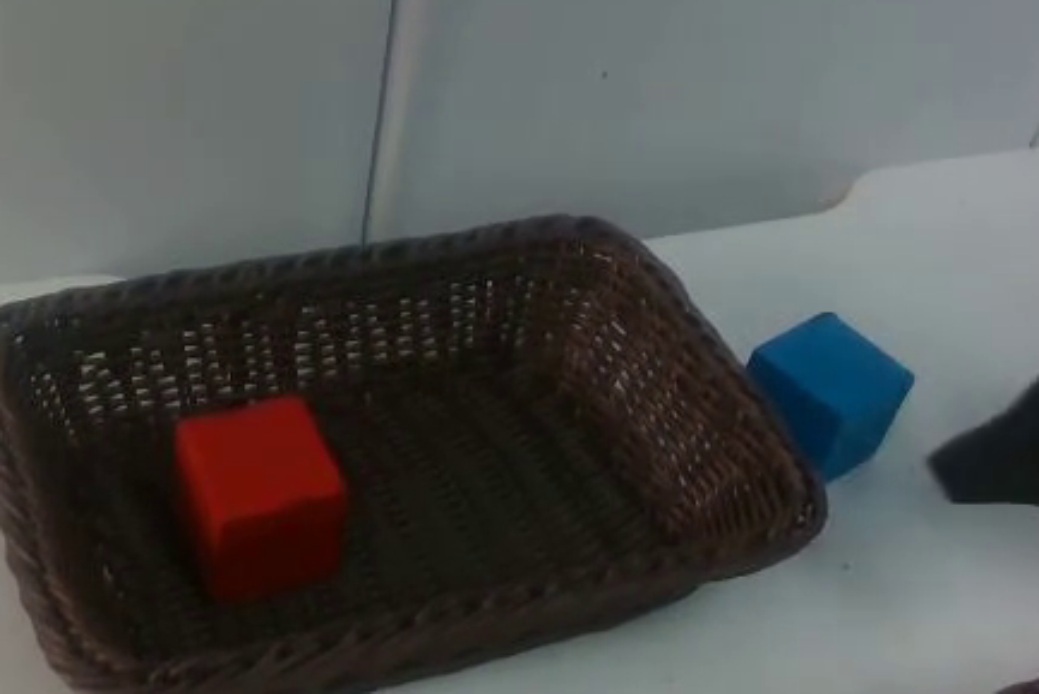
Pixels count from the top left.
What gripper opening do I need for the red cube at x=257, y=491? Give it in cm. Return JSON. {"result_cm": 5.6}
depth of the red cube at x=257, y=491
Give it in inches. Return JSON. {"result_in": 20.4}
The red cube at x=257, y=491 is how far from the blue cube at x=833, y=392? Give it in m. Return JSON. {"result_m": 0.254}
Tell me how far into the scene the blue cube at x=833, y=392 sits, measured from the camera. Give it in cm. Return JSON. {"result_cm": 61.0}
